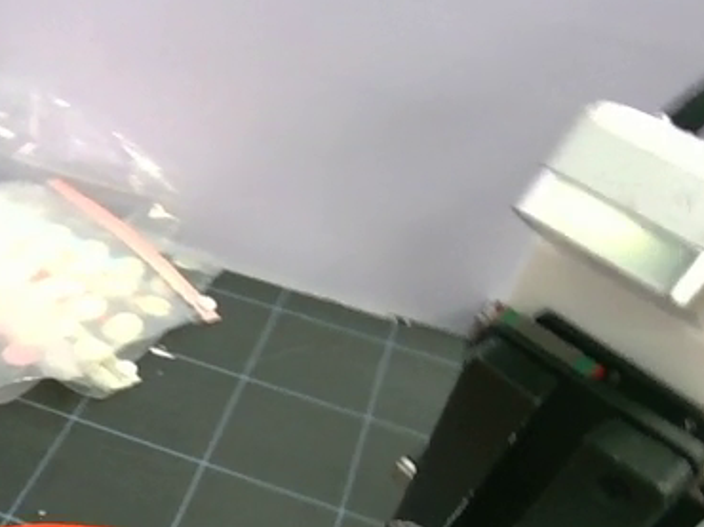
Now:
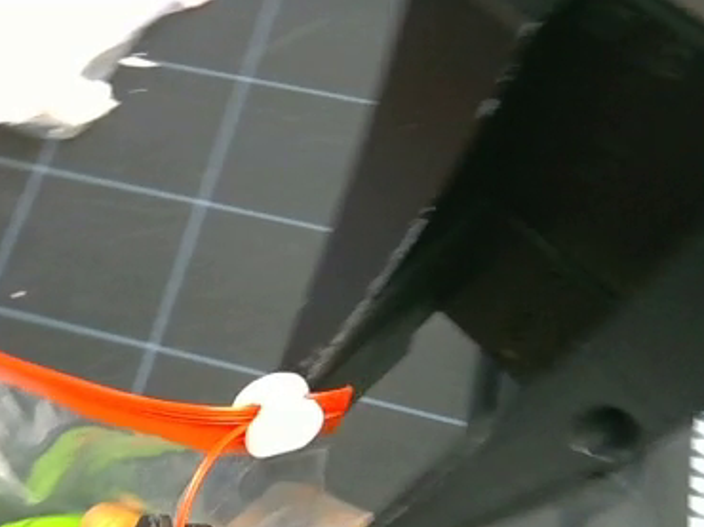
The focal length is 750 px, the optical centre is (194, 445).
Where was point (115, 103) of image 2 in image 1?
[139, 379]
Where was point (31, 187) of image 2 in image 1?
[64, 430]
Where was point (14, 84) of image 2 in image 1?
[65, 352]
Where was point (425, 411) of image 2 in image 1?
out of view
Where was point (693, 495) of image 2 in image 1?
out of view
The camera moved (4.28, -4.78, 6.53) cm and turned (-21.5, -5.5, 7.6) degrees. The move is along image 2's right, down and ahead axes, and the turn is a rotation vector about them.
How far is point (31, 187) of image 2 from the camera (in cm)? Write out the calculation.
Match in image 1: (64, 430)
Lens distortion: small
Corrected for the turn = (64, 430) rotated by (21.5, 5.5, -7.6) degrees = (110, 149)
Disparity in x = 110 - 31 = 79 px
Pixels from centre = 110 - 194 = -84 px
Depth = (focal length * move right - pixels from centre * move ahead) / disparity = (750 * 4.28 - (-84) * 6.53) / 79 = (3210 - (-548.52)) / 79 = 3758.52 / 79 = 47.6 cm
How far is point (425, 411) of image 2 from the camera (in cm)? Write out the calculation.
Match in image 1: out of view, so can't triangulate
Depth: about 40.9 cm
